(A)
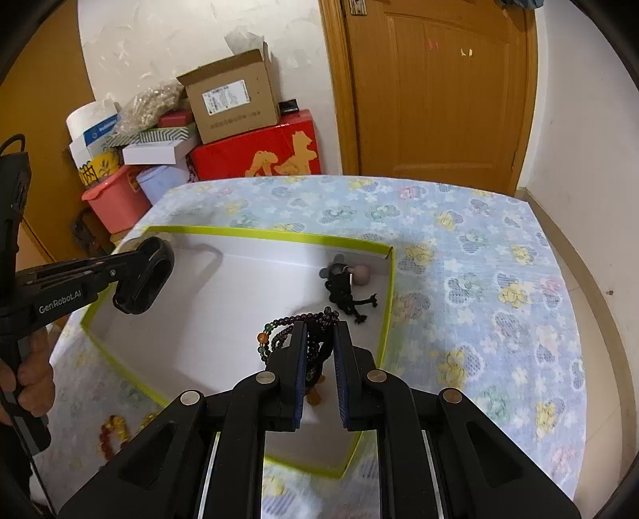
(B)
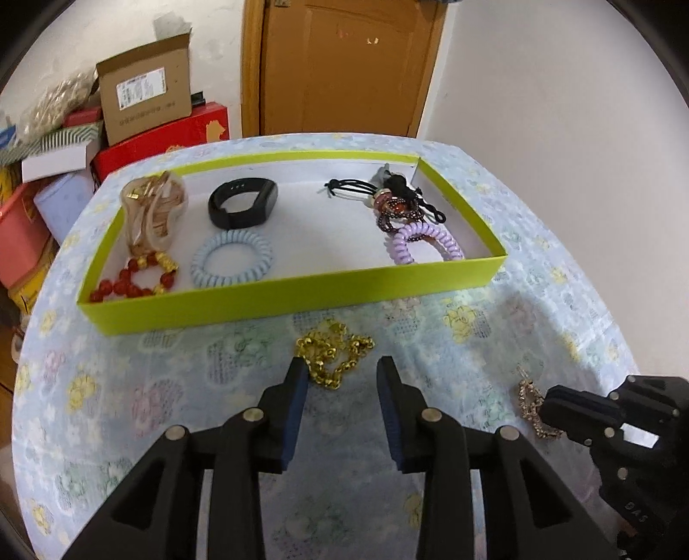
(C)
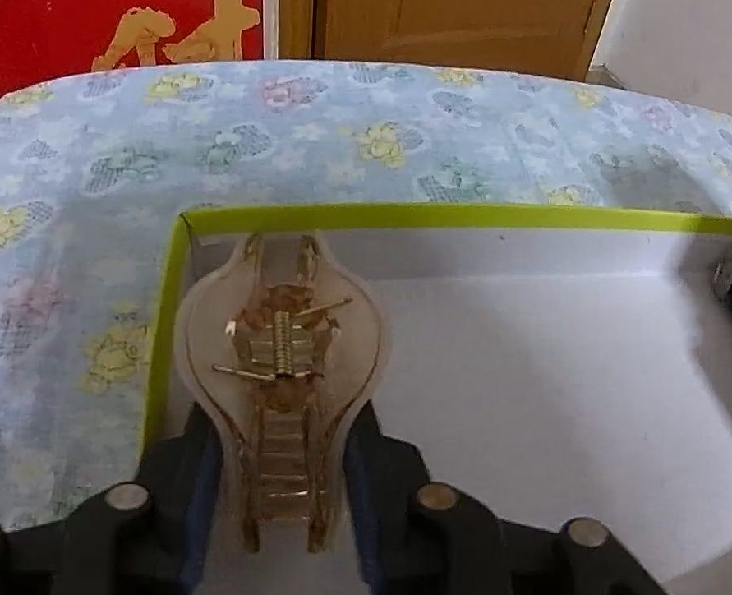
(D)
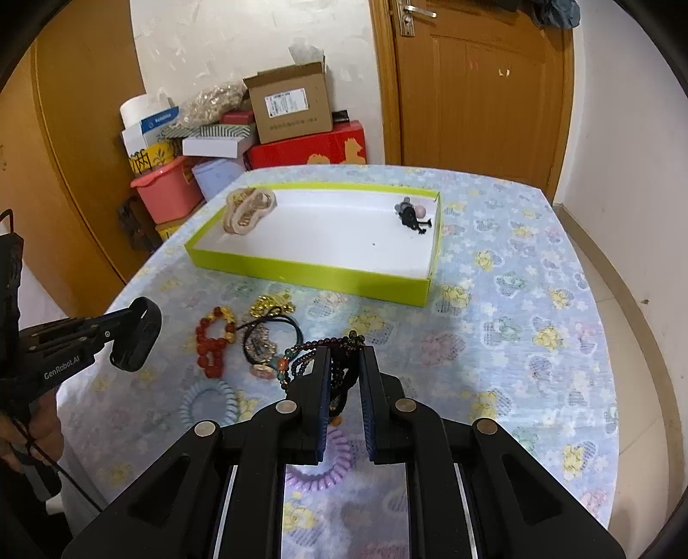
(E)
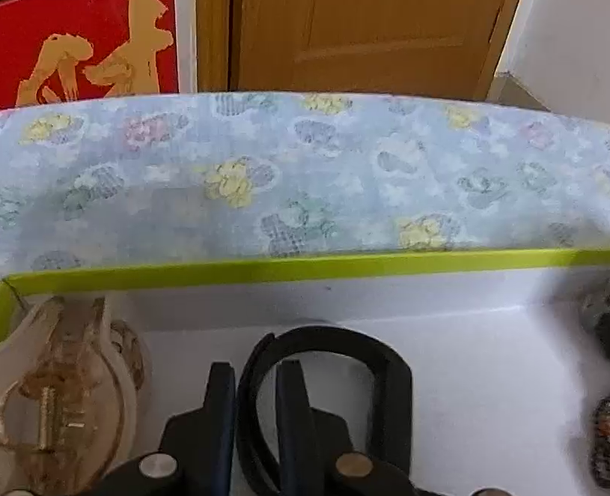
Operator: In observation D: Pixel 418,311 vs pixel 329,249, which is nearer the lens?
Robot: pixel 418,311
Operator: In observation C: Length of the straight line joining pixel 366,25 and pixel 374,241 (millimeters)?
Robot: 816
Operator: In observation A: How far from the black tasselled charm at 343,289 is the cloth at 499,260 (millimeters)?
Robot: 153
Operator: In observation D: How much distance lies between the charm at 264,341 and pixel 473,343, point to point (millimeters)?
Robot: 168
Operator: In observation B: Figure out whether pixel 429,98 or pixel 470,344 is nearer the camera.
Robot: pixel 470,344
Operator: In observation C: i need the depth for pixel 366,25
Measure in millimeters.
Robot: 827
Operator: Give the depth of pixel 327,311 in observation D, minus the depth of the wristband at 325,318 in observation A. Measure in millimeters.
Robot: 103
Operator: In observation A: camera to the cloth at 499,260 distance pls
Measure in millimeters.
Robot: 183
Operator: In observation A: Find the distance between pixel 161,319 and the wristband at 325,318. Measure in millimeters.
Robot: 168
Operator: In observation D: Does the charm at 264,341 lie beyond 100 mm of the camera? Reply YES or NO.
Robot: YES.
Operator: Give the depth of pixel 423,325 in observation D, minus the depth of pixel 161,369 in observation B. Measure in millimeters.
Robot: 88
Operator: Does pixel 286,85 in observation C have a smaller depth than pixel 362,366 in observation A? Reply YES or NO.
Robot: NO.
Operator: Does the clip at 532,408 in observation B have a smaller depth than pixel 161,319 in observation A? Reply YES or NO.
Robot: YES.
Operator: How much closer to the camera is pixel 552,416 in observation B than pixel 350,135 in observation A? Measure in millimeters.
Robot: 691
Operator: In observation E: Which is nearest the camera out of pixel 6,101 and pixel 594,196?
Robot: pixel 594,196
